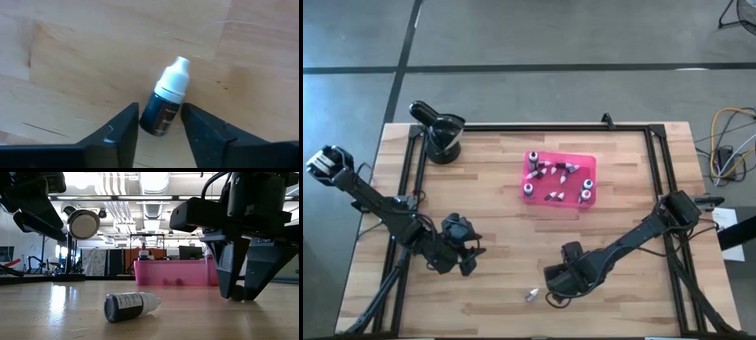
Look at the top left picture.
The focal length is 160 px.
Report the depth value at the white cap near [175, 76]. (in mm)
Maybe 84 mm.
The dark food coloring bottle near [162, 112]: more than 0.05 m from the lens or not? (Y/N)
Y
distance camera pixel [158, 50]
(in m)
Roughly 0.096 m.
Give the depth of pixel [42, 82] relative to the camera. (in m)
Somewhere near 0.106 m.
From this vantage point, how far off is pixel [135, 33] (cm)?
9.5 cm or so.
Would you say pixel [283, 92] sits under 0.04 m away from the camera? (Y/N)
N
